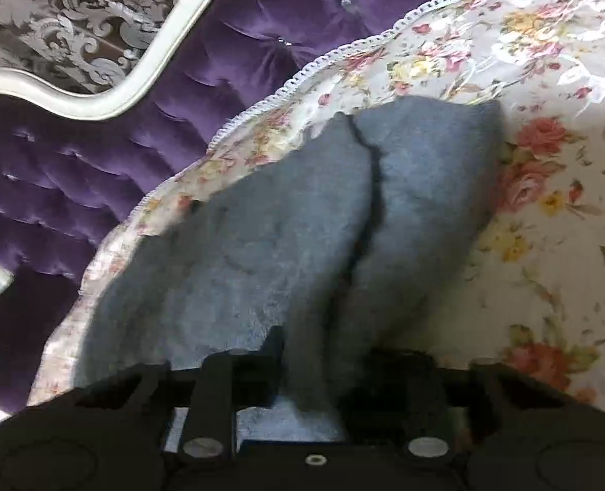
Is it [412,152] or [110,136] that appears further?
[110,136]

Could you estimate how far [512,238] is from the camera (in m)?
0.13

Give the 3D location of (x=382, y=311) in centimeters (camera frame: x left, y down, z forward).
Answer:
(-2.7, 2.2, 12.4)

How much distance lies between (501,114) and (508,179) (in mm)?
42

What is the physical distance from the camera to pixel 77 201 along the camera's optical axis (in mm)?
643

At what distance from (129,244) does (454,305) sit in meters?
0.47

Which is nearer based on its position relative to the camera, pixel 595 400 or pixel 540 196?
pixel 595 400

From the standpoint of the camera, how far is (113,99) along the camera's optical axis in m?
0.53

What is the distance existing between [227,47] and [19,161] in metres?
0.52

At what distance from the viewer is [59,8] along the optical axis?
0.41 m

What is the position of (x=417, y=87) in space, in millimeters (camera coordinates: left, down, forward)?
(-73, -103, 224)

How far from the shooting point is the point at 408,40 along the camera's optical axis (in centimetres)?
24.9

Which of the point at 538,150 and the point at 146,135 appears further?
the point at 146,135

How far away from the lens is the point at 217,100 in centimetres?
45.4

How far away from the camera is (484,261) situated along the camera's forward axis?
0.432 ft

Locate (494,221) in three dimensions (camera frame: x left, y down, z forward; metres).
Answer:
(-0.076, -0.010, 0.137)

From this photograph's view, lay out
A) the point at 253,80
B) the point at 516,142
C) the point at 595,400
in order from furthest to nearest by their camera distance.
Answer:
the point at 253,80
the point at 516,142
the point at 595,400

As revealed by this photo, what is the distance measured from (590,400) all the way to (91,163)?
2.356ft

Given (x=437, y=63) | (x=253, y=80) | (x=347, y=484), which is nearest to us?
(x=347, y=484)

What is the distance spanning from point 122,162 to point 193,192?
268mm

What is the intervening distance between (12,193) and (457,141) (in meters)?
0.81

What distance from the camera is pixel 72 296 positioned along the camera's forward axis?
2.337ft

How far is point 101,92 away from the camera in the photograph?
0.55m
